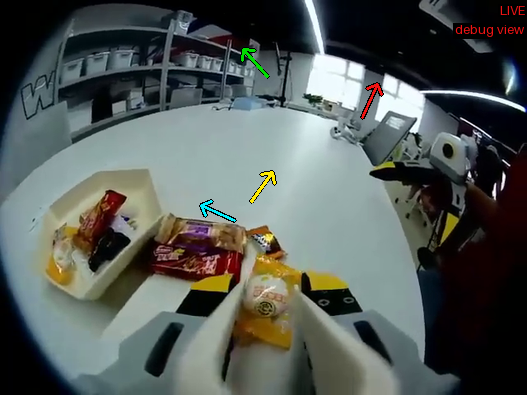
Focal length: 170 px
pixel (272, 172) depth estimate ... 0.31 m
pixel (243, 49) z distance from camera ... 3.01 m
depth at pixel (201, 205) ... 0.21 m
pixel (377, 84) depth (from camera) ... 3.58 m
